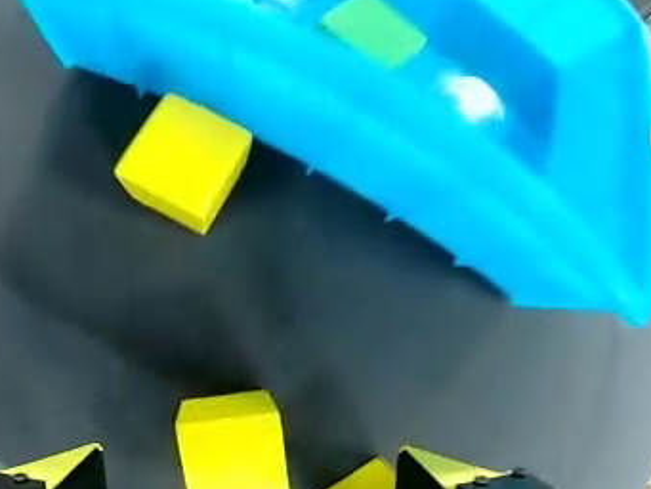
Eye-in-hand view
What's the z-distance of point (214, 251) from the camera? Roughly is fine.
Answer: Around 14 cm
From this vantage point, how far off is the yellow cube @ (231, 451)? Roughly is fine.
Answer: Around 10 cm
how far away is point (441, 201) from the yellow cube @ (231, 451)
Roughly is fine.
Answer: Around 9 cm
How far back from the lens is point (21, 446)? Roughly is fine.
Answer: Around 10 cm
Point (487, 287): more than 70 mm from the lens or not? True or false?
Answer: True
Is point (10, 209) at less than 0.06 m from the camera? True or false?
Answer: False
